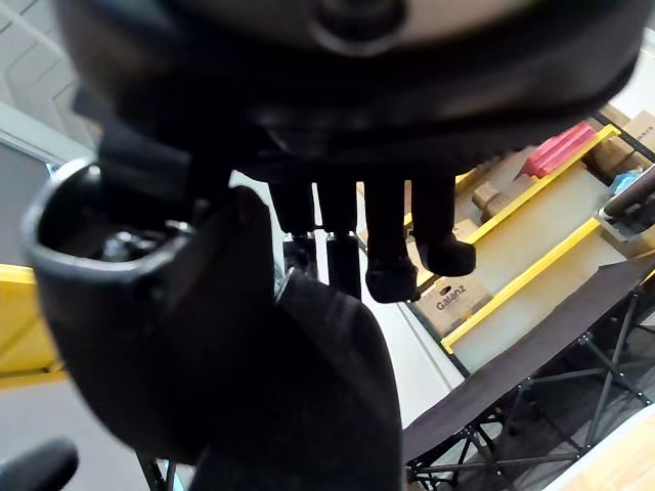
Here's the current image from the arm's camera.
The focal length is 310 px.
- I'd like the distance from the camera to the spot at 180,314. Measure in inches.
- Roughly 2in from the viewpoint.
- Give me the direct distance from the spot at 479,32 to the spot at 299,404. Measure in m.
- Best guess: 0.07m.
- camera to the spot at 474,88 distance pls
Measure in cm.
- 5cm or so.
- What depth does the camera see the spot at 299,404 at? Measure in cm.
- Roughly 6cm.
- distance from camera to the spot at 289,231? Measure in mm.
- About 116mm.
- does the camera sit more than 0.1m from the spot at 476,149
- No.
